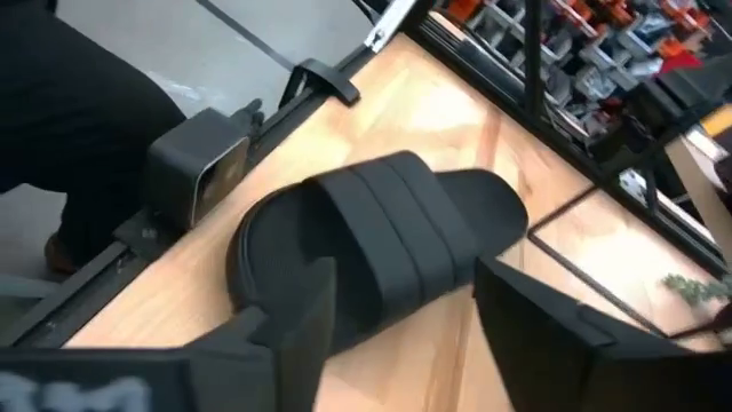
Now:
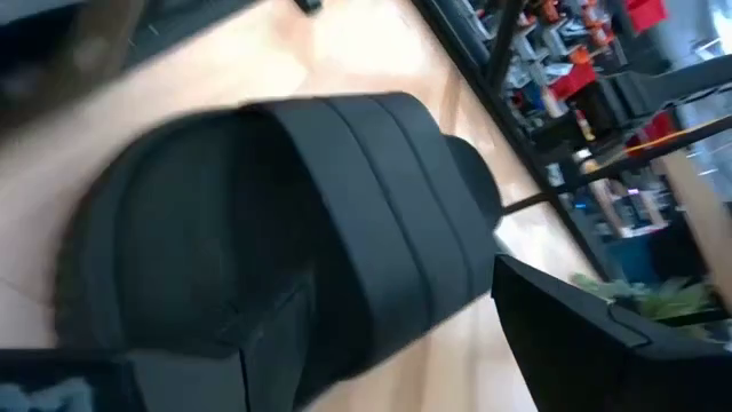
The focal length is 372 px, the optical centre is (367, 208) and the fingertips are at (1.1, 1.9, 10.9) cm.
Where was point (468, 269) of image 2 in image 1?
[454, 266]
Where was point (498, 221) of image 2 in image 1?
[525, 231]
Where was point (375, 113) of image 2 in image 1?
[382, 170]
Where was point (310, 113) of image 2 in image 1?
[340, 178]
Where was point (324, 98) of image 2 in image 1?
[350, 167]
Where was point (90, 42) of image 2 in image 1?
[232, 166]
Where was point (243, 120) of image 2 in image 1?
[304, 188]
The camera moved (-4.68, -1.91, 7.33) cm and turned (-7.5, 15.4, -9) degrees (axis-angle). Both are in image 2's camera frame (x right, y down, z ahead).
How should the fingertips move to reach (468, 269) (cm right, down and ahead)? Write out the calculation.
Match in image 1: (454, 266)
Lens distortion: small
Without the rotation = (454, 266) rotated by (7.5, -15.4, 9) degrees = (346, 221)
Shift in x = 346 - 468 = -122 px
Pixels from centre = 346 - 367 = -21 px
Depth = (focal length · move right - pixels from centre · move ahead) / shift = (372 · (-4.68) - (-21) · 7.33) / (-122) = (-1740.96 - (-153.93)) / (-122) = -1587.03 / (-122) = 13.0 cm
Right of the camera = (x - centre x) · depth / focal length = (468 - 367) · 13.0 / 372 = 3.5 cm
Down from the camera = (y - centre y) · depth / focal length = (269 - 208) · 13.0 / 372 = 2.1 cm
Offset = (right, down, depth) - fingertips = (3.5, 2.1, 13.0) - (1.1, 1.9, 10.9) = (2.4, 0.2, 2.1) cm
Is that point where the fingertips would close? no
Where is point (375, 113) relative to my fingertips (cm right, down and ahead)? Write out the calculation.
Match in image 1: (382, 170)
Lens distortion: small
Without the rotation = (382, 170) rotated by (7.5, -15.4, 9) degrees = (290, 113)
Shift in x = 290 - 375 = -85 px
Pixels from centre = 290 - 367 = -77 px
Depth = (focal length · move right - pixels from centre · move ahead) / shift = (372 · (-4.68) - (-77) · 7.33) / (-85) = (-1740.96 - (-564.41)) / (-85) = -1176.55 / (-85) = 13.8 cm
Right of the camera = (x - centre x) · depth / focal length = (375 - 367) · 13.8 / 372 = 0.3 cm
Down from the camera = (y - centre y) · depth / focal length = (113 - 208) · 13.8 / 372 = -3.5 cm
Offset = (right, down, depth) - fingertips = (0.3, -3.5, 13.8) - (1.1, 1.9, 10.9) = (-0.8, -5.4, 2.9) cm
Is that point where the fingertips would close? no
